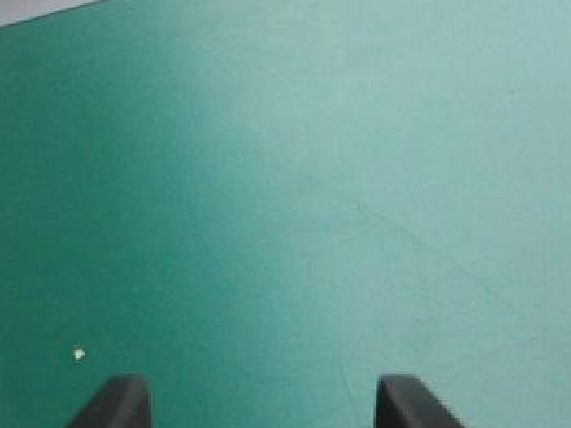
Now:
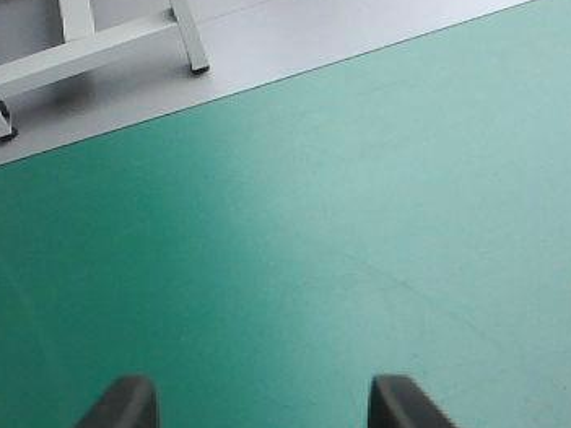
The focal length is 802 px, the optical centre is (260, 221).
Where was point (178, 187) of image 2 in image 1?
[127, 92]
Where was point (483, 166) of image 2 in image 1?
[497, 83]
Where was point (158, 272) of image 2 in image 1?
[104, 200]
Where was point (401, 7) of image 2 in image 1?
out of view
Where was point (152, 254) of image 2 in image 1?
[96, 177]
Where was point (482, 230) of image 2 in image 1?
[495, 164]
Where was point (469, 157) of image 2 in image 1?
[479, 69]
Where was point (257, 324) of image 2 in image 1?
[226, 273]
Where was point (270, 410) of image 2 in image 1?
[243, 384]
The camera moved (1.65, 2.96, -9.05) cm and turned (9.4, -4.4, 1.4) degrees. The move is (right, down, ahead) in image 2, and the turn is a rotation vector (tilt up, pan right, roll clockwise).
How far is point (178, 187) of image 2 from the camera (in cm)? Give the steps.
In image 1: (127, 92)
Lens distortion: small
Without the rotation = (127, 92) rotated by (-9.4, 4.4, -1.4) degrees = (190, 228)
Shift in y = 228 - 187 = 41 px
Pixels from centre = 228 - 221 = 7 px
Depth = (focal length × move down - pixels from centre × move ahead) / shift = (802 × 2.96 - 7 × (-9.05)) / 41 = (2373.92 - (-63.35)) / 41 = 2437.27 / 41 = 59.4 cm
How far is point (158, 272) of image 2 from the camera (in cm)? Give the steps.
In image 1: (104, 200)
Lens distortion: small
Without the rotation = (104, 200) rotated by (-9.4, 4.4, -1.4) degrees = (167, 335)
Shift in y = 335 - 272 = 63 px
Pixels from centre = 335 - 221 = 114 px
Depth = (focal length × move down - pixels from centre × move ahead) / shift = (802 × 2.96 - 114 × (-9.05)) / 63 = (2373.92 - (-1031.7)) / 63 = 3405.62 / 63 = 54.1 cm
